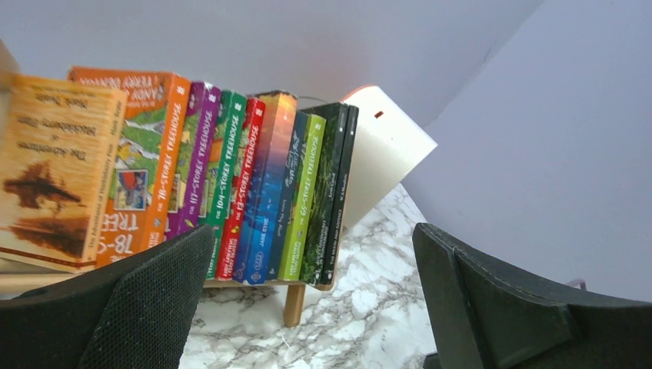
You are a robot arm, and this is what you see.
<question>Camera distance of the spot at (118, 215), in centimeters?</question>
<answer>31.4</answer>
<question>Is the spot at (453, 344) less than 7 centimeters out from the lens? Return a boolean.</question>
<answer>false</answer>
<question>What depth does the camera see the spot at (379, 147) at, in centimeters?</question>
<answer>55.7</answer>
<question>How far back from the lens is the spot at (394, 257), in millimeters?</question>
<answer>744</answer>
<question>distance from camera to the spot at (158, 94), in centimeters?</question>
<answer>31.3</answer>
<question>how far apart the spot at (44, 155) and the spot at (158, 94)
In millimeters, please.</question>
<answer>121</answer>
